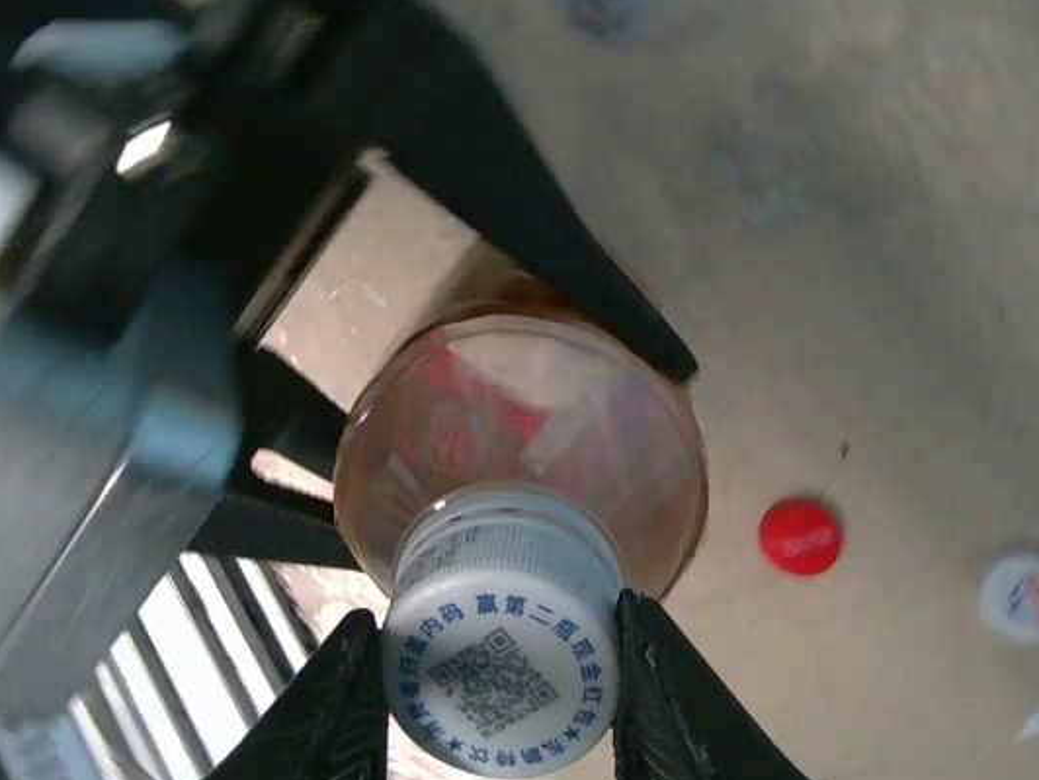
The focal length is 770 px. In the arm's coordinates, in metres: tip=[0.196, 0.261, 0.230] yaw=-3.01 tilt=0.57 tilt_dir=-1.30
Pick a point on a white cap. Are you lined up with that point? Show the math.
White cap: at (498, 655)
Where the gripper would land: (504, 641)
Error right in the picture ≈ 0.001 m
Error up in the picture ≈ 0.001 m
Picture right, in the arm's axes = (cos(yaw), sin(yaw)) = (cos(-3.01), sin(-3.01)) = (-0.991, -0.131)
Picture up, in the arm's axes = (-sin(yaw), cos(yaw)) = (0.131, -0.991)
Move = error right × picture right + error up × picture up = 0.001 × (-0.991, -0.131) + 0.001 × (0.131, -0.991) = (-0.001, -0.001) m
Goal = tip + move = (0.196, 0.261) + (-0.001, -0.001) = (0.195, 0.260) m
Distance to move = √((-0.001)² + (-0.001)²) = 0.001 m
Lined up (within 0.02 m)? 0.001 < 0.02, so yes
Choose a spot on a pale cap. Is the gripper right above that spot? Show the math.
Pale cap: at (1026, 597)
Where the gripper would land: (504, 641)
Error right in the picture ≈ 0.174 m
Error up in the picture ≈ -0.035 m, ignoring height (the point only appears above the landing spot because of the viewpoint)
Picture right, in the arm's axes = (cos(yaw), sin(yaw)) = (cos(-3.01), sin(-3.01)) = (-0.991, -0.131)
Picture up, in the arm's axes = (-sin(yaw), cos(yaw)) = (0.131, -0.991)
Move = error right × picture right + error up × picture up = 0.174 × (-0.991, -0.131) + (-0.035) × (0.131, -0.991) = (-0.177, 0.012) m
Goal = tip + move = (0.196, 0.261) + (-0.177, 0.012) = (0.019, 0.273) m
Distance to move = √((-0.177)² + 0.012²) = 0.177 m
Lined up (within 0.02 m)? 0.177 ≥ 0.02, so no
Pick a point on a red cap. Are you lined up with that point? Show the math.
Red cap: at (799, 534)
Where the gripper would land: (504, 641)
Error right in the picture ≈ 0.094 m
Error up in the picture ≈ -0.011 m, ignoring height (the point only appears above the landing spot because of the viewpoint)
Picture right, in the arm's axes = (cos(yaw), sin(yaw)) = (cos(-3.01), sin(-3.01)) = (-0.991, -0.131)
Picture up, in the arm's axes = (-sin(yaw), cos(yaw)) = (0.131, -0.991)
Move = error right × picture right + error up × picture up = 0.094 × (-0.991, -0.131) + (-0.011) × (0.131, -0.991) = (-0.095, -0.001) m
Goal = tip + move = (0.196, 0.261) + (-0.095, -0.001) = (0.101, 0.260) m
Distance to move = √((-0.095)² + (-0.001)²) = 0.095 m
Lined up (within 0.02 m)? 0.095 ≥ 0.02, so no
